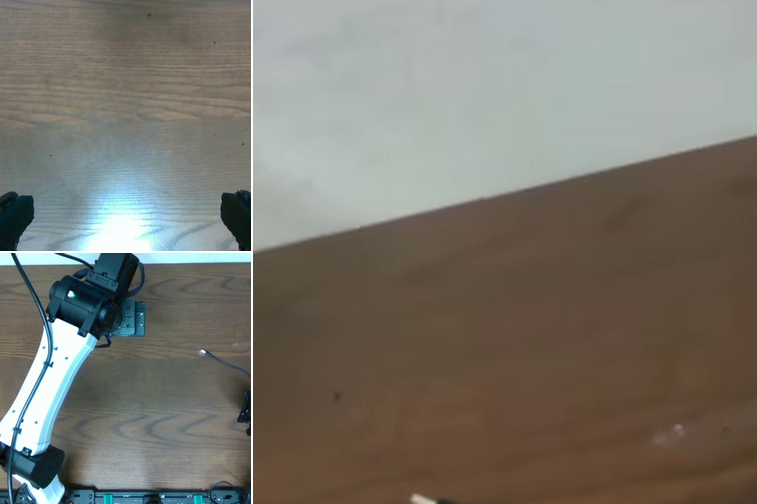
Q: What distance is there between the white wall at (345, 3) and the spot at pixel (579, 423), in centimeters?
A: ~35.4 cm.
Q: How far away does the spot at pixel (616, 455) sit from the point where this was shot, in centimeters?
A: ~34.9 cm.
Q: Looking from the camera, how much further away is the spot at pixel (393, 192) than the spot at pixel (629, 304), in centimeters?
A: ~19.8 cm.
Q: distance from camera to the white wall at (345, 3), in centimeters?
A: ~58.1 cm.
